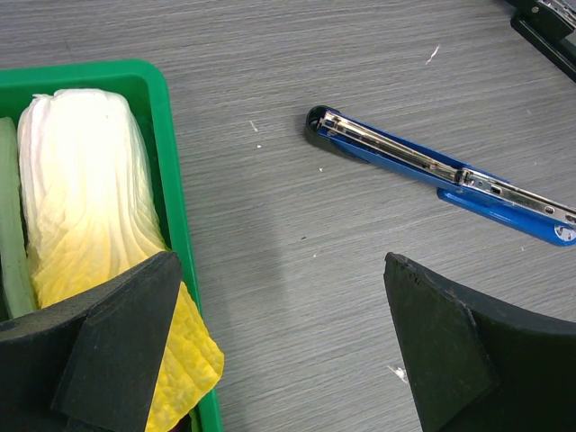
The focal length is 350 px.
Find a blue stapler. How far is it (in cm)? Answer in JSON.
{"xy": [477, 191], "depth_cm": 29.8}
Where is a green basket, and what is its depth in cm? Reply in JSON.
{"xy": [132, 78], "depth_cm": 22.2}
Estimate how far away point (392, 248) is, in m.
0.308
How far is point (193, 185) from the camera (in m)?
0.281
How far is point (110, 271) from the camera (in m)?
0.186
